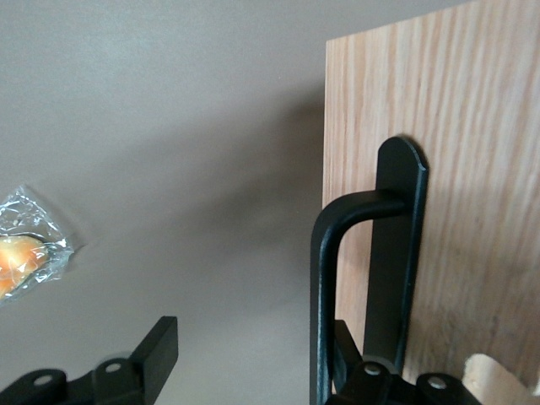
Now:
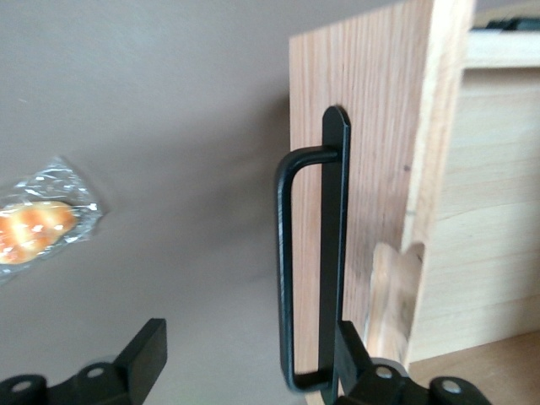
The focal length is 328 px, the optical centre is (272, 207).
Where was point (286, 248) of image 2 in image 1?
moved
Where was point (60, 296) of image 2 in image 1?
[31, 339]
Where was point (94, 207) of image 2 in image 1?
[64, 244]
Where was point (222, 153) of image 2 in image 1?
[212, 180]
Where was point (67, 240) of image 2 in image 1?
[37, 278]
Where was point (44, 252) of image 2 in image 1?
[9, 294]
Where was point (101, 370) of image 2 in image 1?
on the gripper
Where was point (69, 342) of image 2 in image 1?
hidden
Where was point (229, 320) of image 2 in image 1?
[224, 360]
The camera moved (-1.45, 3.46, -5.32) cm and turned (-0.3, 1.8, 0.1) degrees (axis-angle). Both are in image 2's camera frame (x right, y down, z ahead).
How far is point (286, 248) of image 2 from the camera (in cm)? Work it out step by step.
Match in image 1: it moved, so can't triangulate
Depth by eye ≈ 17.9 cm
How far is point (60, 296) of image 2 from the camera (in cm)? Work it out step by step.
Match in image 1: (31, 339)
Lens distortion: small
With the camera's turn undone = (31, 339) rotated by (0.3, -1.8, -0.1) degrees = (16, 341)
Shift in y = 341 − 296 = 45 px
Pixels from centre = 341 − 207 = 134 px
Depth = (focal length × move down − pixels from centre × move ahead) ÷ shift = (328 × 3.46 − 134 × (-5.32)) ÷ 45 = (1134.88 − (-712.88)) ÷ 45 = 1847.76 ÷ 45 = 41.1 cm
